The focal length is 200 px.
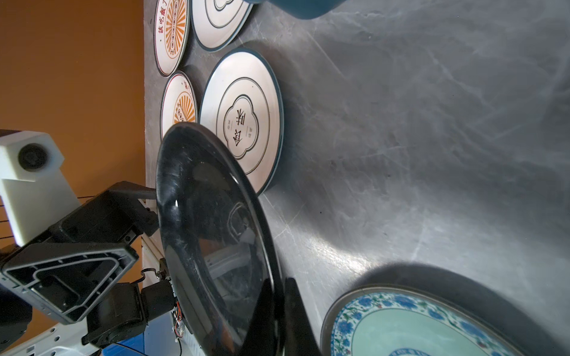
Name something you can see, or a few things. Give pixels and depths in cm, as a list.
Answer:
- blue patterned plate [419,329]: 14.5 cm

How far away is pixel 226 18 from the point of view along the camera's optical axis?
27.7 centimetres

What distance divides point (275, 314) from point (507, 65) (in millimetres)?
167

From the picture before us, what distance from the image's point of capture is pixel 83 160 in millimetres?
526

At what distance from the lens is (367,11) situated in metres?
0.157

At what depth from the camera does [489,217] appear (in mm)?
121

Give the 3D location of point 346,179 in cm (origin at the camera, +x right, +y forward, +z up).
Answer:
(5.3, 17.8, -0.1)

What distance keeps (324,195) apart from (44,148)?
0.248 m

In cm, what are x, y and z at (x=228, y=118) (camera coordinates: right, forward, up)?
(-8.2, 28.8, 8.1)

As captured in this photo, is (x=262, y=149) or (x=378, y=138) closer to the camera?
(x=378, y=138)

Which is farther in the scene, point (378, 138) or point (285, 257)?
point (285, 257)

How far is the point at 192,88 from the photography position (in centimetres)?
36.4

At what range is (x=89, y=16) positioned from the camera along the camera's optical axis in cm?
48.7

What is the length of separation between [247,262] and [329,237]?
0.287 ft

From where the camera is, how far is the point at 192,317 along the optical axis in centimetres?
17.0

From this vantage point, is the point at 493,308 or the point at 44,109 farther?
the point at 44,109

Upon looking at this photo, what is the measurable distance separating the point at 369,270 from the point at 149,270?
26.69 inches

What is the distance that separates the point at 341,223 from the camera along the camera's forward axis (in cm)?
18.4
